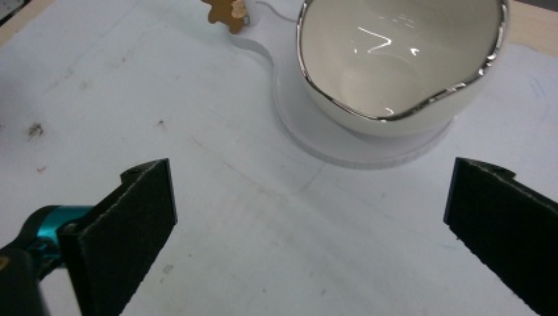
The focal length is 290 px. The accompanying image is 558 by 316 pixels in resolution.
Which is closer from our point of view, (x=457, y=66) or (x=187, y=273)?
(x=457, y=66)

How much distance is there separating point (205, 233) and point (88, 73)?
25.9cm

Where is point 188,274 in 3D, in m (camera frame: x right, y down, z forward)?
(-0.074, 0.096, 0.233)

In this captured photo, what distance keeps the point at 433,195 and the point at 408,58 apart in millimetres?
117

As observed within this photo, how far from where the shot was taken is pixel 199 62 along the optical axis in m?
0.32

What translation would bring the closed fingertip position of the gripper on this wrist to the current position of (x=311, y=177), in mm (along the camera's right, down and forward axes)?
(19, 10, 135)

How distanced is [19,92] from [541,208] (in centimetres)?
48.7

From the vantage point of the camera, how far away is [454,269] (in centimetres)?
20.4

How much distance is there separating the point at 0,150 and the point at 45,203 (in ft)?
0.34

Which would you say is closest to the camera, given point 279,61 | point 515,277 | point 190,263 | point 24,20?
point 515,277

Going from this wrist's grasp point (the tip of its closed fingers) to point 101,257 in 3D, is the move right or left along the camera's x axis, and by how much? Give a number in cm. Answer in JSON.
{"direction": "left", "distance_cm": 4.7}

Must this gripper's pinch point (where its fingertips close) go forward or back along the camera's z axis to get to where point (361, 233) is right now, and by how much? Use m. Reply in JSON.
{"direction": "forward", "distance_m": 0.111}

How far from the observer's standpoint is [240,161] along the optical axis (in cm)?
26.5

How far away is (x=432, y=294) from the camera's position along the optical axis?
7.88 inches

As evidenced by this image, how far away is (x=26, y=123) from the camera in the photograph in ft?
1.08

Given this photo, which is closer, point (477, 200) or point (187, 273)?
point (477, 200)

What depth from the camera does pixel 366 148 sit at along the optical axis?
0.24 m

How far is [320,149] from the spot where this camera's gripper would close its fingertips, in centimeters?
13.4

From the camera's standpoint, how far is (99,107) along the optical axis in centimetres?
32.1

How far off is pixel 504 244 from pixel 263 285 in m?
0.18

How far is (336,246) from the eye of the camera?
22.3cm

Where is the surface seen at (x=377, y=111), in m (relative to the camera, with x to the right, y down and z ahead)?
(0.084, -0.040, 0.246)

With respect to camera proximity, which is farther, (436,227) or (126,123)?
(126,123)

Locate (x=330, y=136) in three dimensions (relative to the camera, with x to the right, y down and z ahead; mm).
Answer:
(45, -18, 246)

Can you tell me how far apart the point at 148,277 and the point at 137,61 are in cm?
24.5

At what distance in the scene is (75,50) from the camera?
0.37m

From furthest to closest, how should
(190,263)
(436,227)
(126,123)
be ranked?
(126,123) → (190,263) → (436,227)
